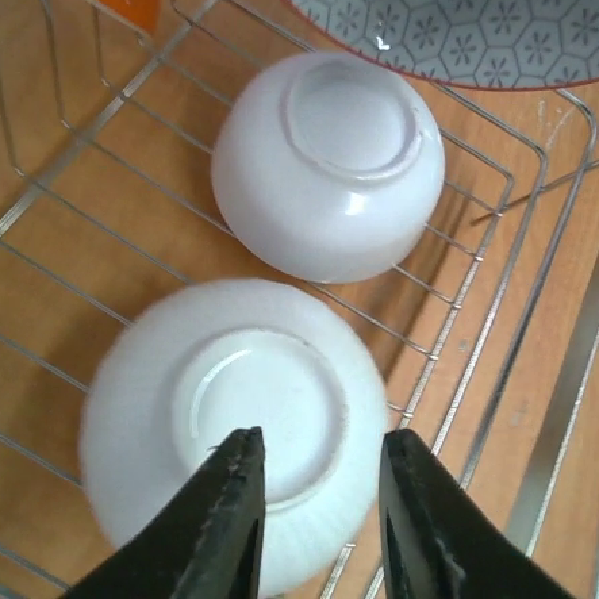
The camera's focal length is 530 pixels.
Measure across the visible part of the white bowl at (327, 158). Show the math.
Actual size ≈ 9.9 cm
Edge pixels: (228, 115), (426, 218)
Size in the image = √((426 − 228)² + (218 − 115)²) = 223 px
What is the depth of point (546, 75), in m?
0.16
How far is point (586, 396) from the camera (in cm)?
29.2
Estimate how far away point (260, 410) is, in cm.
16.1
